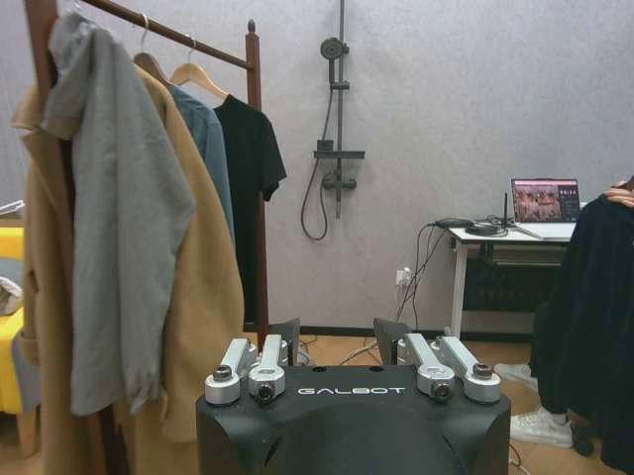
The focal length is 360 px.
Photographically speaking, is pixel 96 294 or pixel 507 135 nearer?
pixel 96 294

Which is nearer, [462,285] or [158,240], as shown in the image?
[158,240]

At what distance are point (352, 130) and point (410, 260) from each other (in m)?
0.846

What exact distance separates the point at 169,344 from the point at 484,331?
2143mm

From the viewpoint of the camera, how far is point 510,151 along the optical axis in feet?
6.601

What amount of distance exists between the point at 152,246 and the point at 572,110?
229.0cm

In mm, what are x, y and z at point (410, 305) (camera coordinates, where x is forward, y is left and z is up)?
(2248, -619, -448)

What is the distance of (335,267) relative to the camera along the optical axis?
2.224m

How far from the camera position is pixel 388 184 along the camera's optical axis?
2083 mm

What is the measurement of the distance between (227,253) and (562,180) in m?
1.895

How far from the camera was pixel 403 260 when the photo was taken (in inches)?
85.73

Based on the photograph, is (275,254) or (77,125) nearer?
(77,125)

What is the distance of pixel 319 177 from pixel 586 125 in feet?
4.942

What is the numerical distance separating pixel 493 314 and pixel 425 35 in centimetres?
168.0

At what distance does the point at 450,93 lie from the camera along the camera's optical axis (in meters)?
1.963

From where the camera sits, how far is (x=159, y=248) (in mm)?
589

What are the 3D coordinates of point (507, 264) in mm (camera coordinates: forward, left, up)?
(1653, -904, -144)

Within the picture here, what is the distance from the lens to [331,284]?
2.250m

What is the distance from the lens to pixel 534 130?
6.518ft

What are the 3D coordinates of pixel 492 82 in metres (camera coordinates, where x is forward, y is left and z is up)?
(1.942, -0.984, 0.821)

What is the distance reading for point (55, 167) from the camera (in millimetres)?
679
